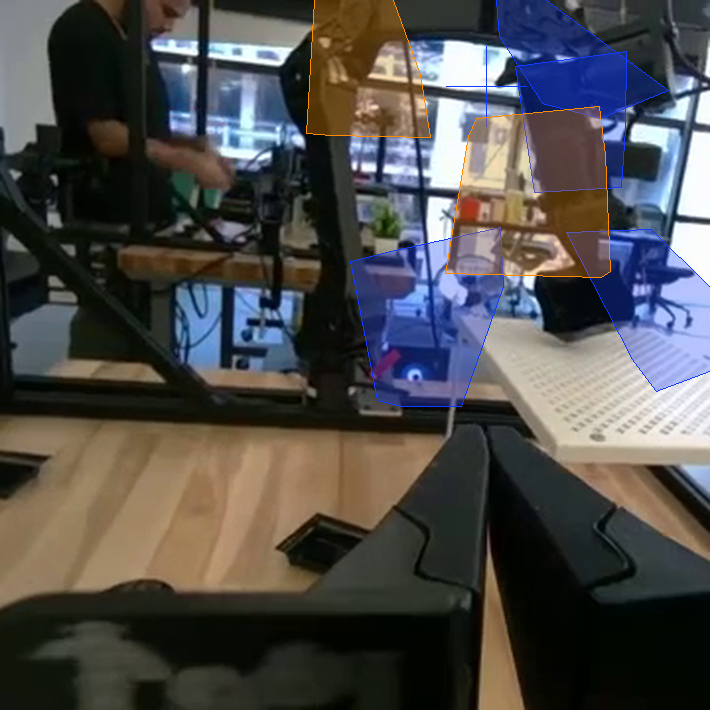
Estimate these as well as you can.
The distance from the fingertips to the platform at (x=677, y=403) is 417 millimetres.
